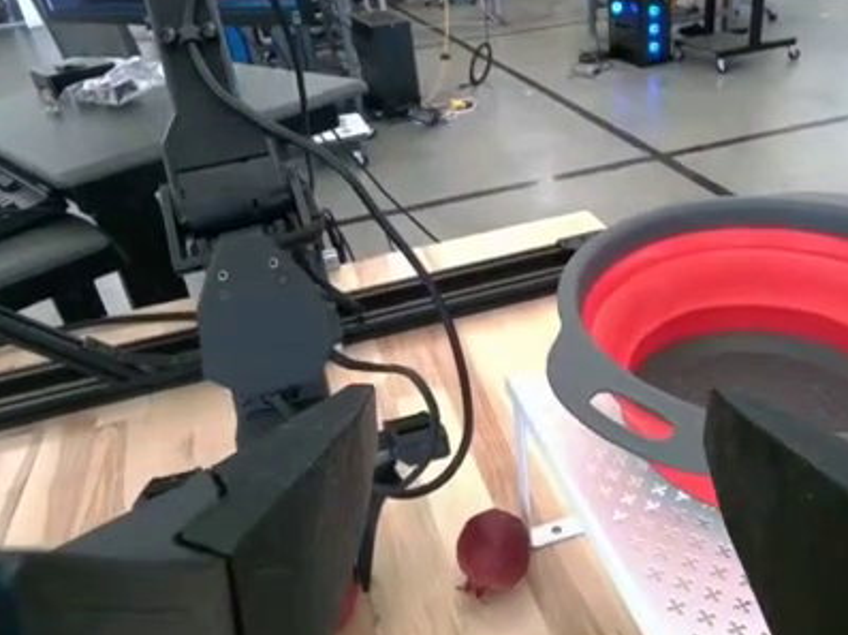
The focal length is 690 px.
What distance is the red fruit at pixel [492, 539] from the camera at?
~0.426 m
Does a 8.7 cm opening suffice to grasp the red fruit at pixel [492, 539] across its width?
yes
